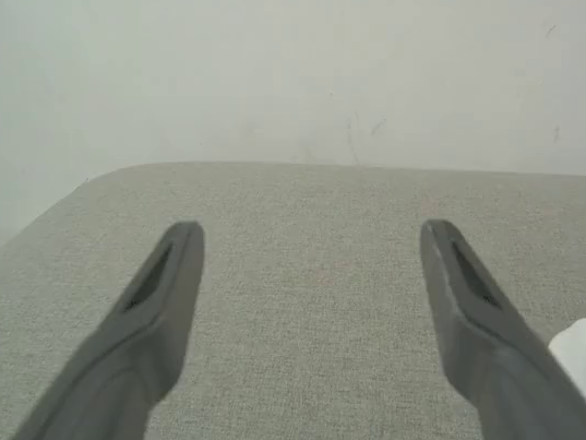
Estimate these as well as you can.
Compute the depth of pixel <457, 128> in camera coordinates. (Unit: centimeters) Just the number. 68.6
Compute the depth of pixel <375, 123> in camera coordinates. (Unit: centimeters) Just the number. 71.1
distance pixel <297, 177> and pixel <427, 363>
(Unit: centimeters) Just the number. 28.6
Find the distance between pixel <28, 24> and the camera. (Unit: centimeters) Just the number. 75.1
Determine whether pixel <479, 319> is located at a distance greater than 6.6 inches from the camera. no
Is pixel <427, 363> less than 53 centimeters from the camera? yes
